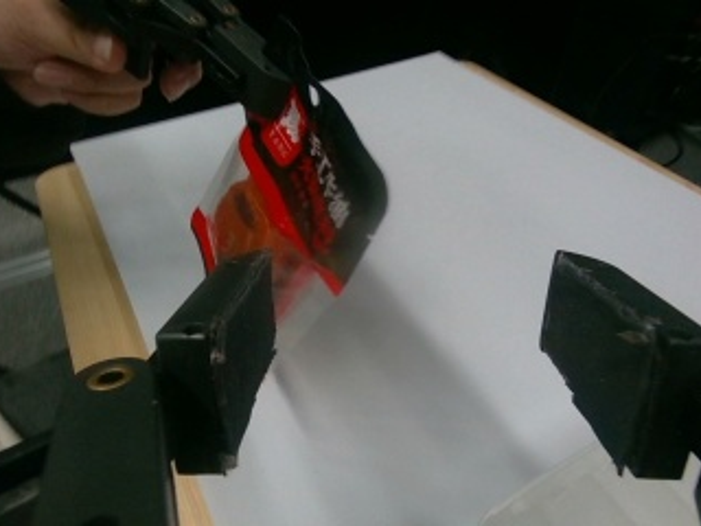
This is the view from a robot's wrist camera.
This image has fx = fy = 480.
How much more remote from the camera is the point at (x=182, y=279) than the point at (x=507, y=502) in cm?
=> It's 17.2 cm farther away.
Estimate the camera's range to the point at (x=603, y=494). Measure in cm.
=> 25.8 cm.
The point at (x=377, y=456) from the point at (x=388, y=82), distance in cm?
=> I'd say 49.4 cm.
What's the z-distance of the point at (x=377, y=456) from the camera in cm?
=> About 27.8 cm from the camera.
